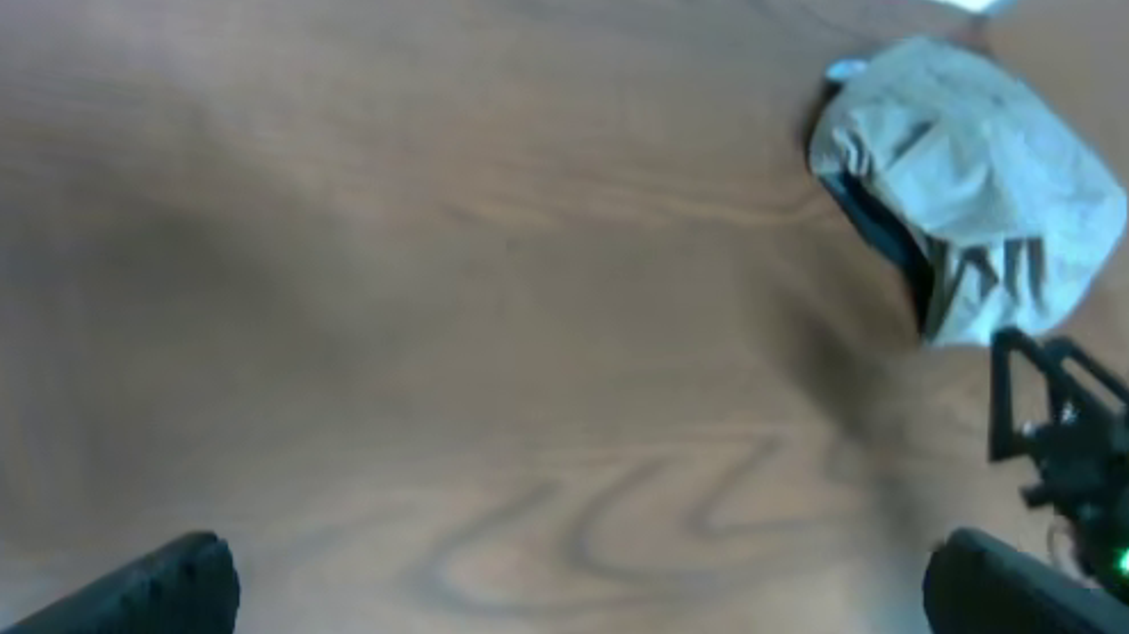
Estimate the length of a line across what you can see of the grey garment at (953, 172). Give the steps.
Actual size: about 30.2 cm
Edges: (870, 64), (1065, 317)
Size in pixels = sqrt((1065 - 870)^2 + (317 - 64)^2) = 319 px
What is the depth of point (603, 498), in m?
0.472
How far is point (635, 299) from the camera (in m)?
0.544
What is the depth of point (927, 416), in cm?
65.4
